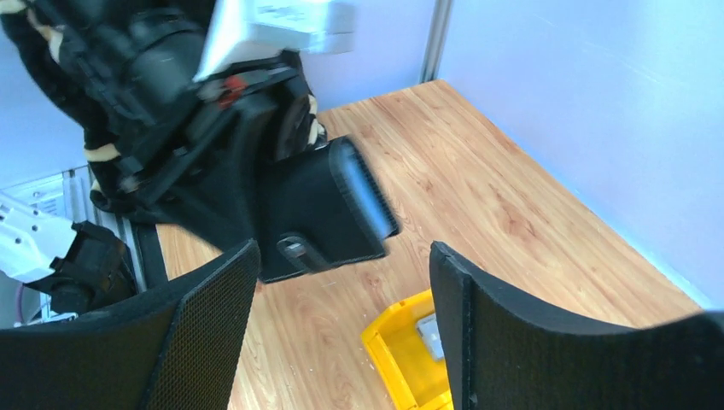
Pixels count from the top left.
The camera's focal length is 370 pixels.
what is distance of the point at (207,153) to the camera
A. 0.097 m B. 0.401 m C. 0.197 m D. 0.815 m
C.
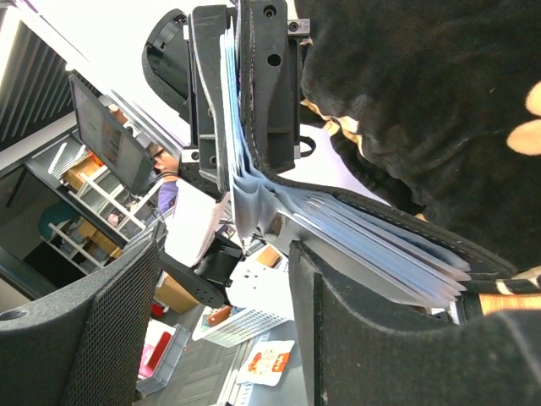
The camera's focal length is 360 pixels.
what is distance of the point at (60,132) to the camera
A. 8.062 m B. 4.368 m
B.
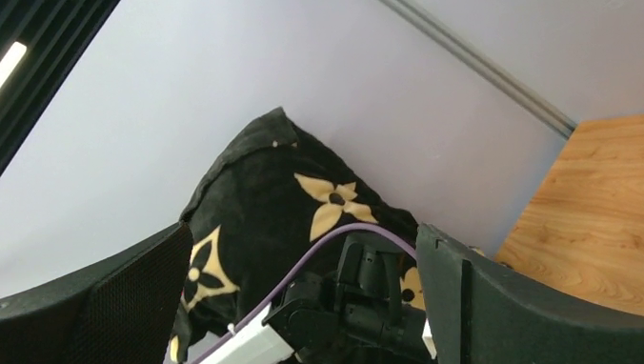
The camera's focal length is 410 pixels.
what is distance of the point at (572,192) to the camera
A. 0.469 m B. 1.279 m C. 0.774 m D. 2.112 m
C.
